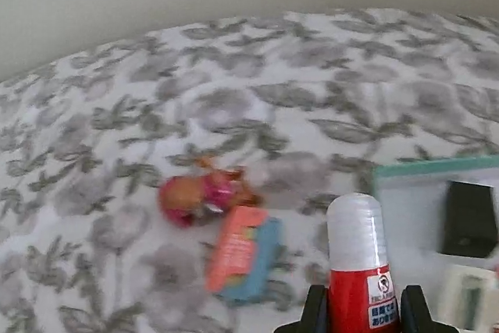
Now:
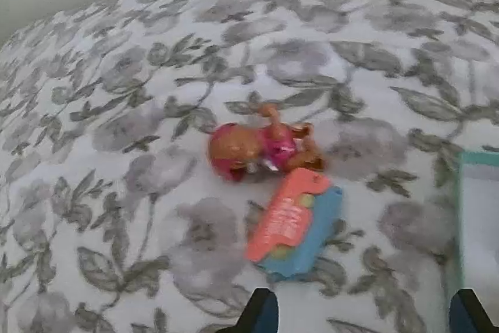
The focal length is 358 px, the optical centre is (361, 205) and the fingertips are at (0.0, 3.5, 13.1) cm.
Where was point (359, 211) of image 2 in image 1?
[296, 235]
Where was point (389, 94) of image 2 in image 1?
[308, 127]
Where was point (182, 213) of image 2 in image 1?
[146, 262]
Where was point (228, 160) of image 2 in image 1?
[178, 209]
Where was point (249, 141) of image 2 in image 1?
[193, 189]
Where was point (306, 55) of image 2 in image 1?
[231, 103]
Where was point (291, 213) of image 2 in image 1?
[239, 246]
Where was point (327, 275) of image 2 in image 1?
[278, 294]
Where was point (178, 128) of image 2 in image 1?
[129, 186]
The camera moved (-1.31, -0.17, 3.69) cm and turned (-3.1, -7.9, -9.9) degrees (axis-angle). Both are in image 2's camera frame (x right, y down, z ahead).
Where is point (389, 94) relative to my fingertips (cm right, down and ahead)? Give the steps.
Match in image 1: (308, 127)
Lens distortion: too large to triangulate
Depth by eye ≈ 28.7 cm
Right of the camera ≈ 2.3 cm
Down from the camera ≈ -9.2 cm
From the fingertips = (right, down, depth) - fingertips = (2.3, -9.2, 28.7) - (0.0, 3.5, 13.1) = (2.3, -12.7, 15.6) cm
Would closing now pinch that exact spot? no
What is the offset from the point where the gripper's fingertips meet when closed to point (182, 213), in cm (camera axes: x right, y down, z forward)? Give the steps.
Match in image 1: (146, 262)
Lens distortion: too large to triangulate
Depth by eye ≈ 23.7 cm
Right of the camera ≈ -13.0 cm
Down from the camera ≈ 0.6 cm
From the fingertips = (right, down, depth) - fingertips = (-13.0, 0.6, 23.7) - (0.0, 3.5, 13.1) = (-13.0, -2.9, 10.6) cm
Would closing now pinch that exact spot? no
